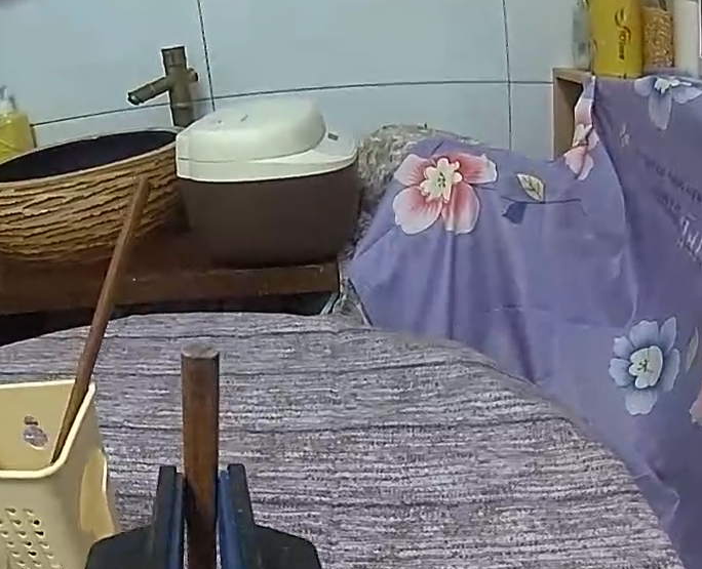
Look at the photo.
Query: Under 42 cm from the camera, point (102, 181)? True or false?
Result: False
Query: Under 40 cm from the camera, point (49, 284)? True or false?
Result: False
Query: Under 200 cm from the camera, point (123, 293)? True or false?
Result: True
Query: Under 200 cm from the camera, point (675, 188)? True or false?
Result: True
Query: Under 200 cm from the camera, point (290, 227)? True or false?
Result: True
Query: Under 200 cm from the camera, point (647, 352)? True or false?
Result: True
